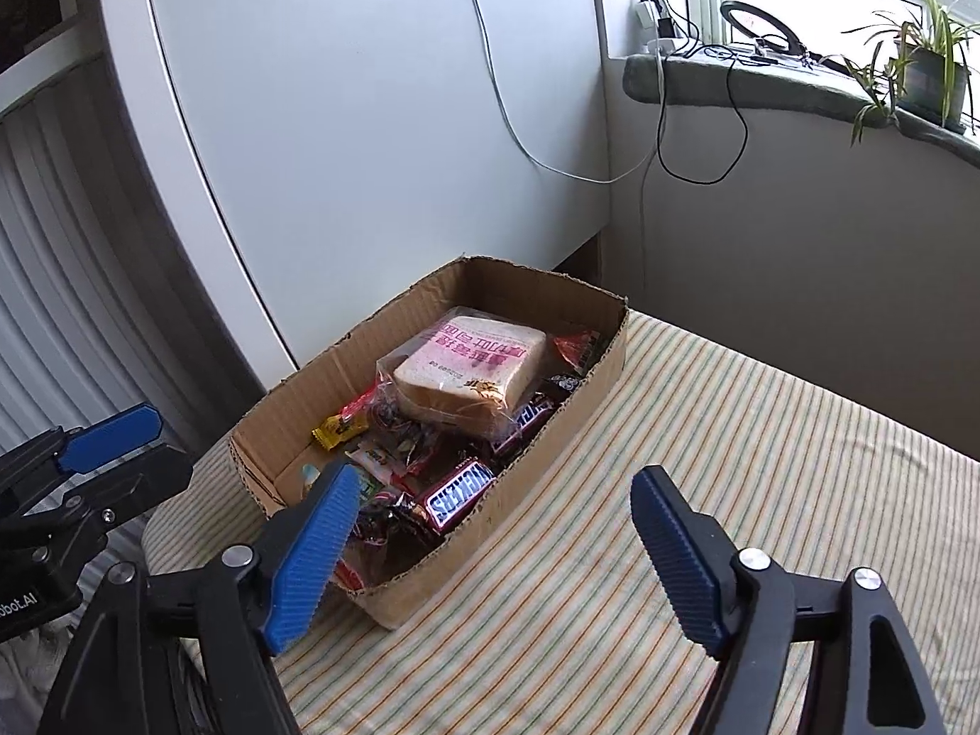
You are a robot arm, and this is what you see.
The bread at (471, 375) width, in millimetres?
Something like 81mm.
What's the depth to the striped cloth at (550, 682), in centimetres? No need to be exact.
Around 18cm.
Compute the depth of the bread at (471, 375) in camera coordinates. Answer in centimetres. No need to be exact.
That's 27cm.
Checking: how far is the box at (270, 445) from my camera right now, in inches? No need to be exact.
Somewhere near 11in.
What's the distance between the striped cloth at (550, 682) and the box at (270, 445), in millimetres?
Just about 243mm.
